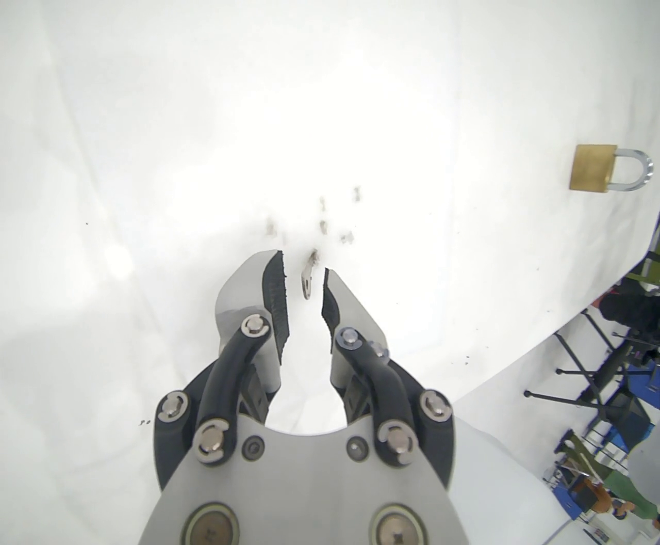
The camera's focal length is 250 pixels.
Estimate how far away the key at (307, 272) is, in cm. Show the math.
Actual size ≈ 2.8 cm
Endpoints: (303, 297), (311, 253)
Size in the image = √((311 - 303)² + (297 - 253)²) = 45 px
Distance = focal length × actual size / size in the image = 250 × 2.8 / 45 = 15.6 cm
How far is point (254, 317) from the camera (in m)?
0.092
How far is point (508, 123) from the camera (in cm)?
17.8
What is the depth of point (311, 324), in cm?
17.1
